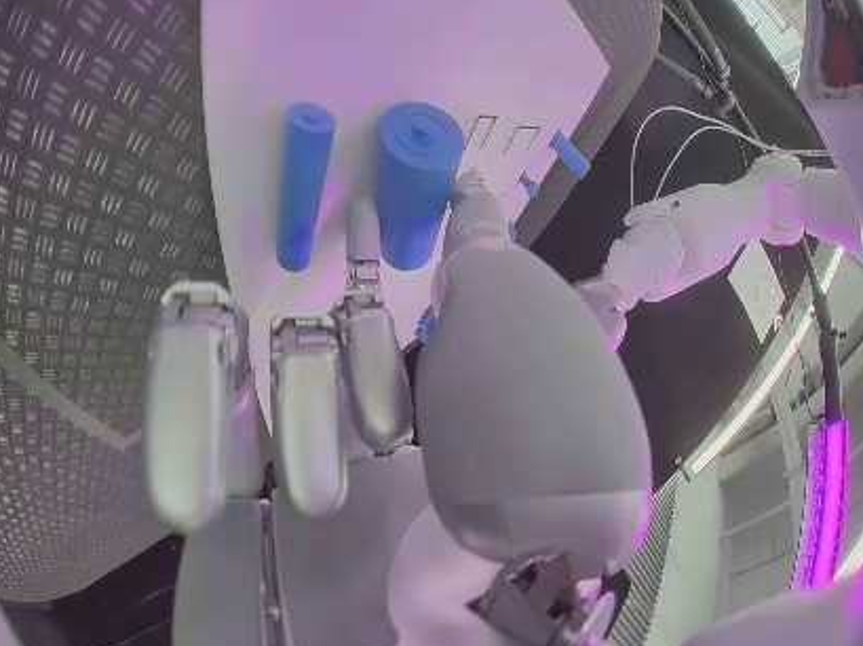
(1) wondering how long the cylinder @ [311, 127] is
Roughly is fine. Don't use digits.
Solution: five centimetres
